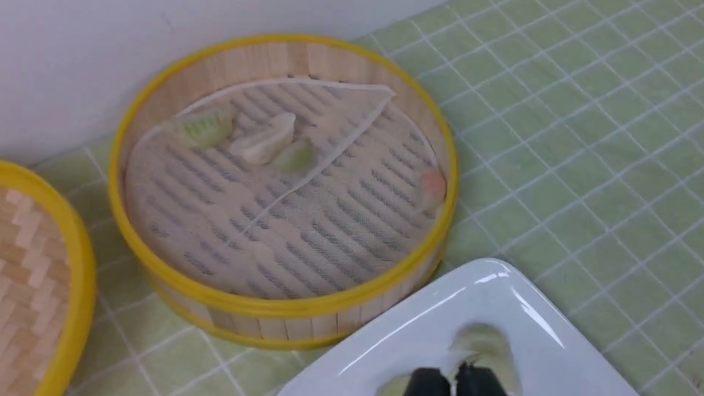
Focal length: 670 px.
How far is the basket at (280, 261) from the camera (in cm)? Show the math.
Actual size: about 25.8 cm
Edges: (142, 266), (434, 103)
Size in the image = sqrt((434 - 142)^2 + (266 - 103)^2) = 334 px
Distance from the camera = focal length * actual size / size in the image = 670 * 25.8 / 334 = 51.8 cm
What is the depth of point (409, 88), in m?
0.569
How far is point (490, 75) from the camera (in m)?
0.682
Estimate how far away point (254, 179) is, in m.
0.550
